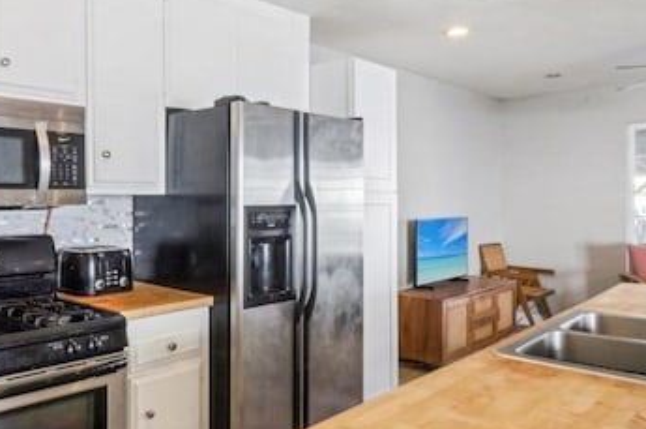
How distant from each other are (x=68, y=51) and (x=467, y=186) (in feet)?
15.6

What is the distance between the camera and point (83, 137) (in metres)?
2.34

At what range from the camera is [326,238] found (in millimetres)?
2857

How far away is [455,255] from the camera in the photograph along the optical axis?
561cm

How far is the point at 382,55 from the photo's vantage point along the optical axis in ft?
15.6

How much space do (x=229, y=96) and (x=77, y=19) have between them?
793 mm

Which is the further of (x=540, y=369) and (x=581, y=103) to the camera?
(x=581, y=103)

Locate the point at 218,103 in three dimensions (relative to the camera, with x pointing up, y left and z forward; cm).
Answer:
(50, 48, 261)

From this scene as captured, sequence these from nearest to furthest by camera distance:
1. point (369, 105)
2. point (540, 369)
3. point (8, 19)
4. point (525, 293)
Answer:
1. point (540, 369)
2. point (8, 19)
3. point (369, 105)
4. point (525, 293)

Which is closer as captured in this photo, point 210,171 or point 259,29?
point 210,171

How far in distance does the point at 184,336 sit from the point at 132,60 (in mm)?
1261

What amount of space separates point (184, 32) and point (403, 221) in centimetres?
297

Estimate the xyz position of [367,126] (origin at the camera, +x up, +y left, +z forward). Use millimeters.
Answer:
(550, -261, 3702)

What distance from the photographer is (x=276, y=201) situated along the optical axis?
2.62m

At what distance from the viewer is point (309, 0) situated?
3264 millimetres

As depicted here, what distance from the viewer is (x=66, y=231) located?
2.58 m

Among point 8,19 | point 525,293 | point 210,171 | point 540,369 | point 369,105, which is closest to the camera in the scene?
point 540,369

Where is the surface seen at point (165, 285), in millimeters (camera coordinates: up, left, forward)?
(-338, 754, 2702)

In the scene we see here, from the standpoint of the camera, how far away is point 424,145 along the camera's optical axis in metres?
5.61

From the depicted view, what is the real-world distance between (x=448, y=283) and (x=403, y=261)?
48 centimetres

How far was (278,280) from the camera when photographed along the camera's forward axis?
265 cm

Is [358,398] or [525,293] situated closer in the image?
[358,398]

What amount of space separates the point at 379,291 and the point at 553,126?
3.88m
